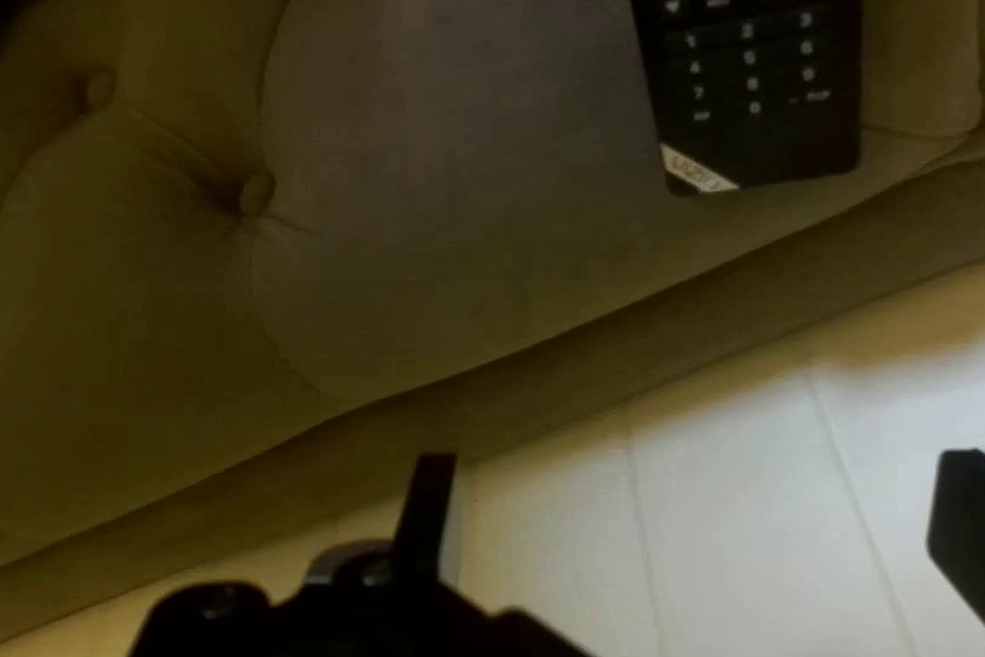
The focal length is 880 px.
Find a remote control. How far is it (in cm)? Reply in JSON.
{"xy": [755, 65], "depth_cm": 22.7}
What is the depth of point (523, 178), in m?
0.283
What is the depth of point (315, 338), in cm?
32.5
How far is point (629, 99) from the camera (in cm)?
26.4
